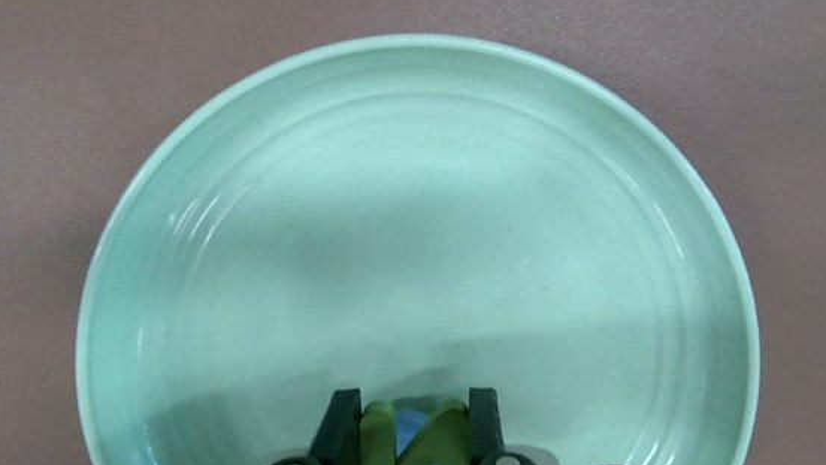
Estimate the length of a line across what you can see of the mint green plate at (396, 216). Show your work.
True size ≈ 18.2 cm
Edges: (91, 264), (748, 282)
Apparent size = sqrt((748 - 91)^2 + (282 - 264)^2) = 657 px
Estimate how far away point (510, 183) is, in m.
0.18
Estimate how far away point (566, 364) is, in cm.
18.7
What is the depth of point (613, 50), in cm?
17.8
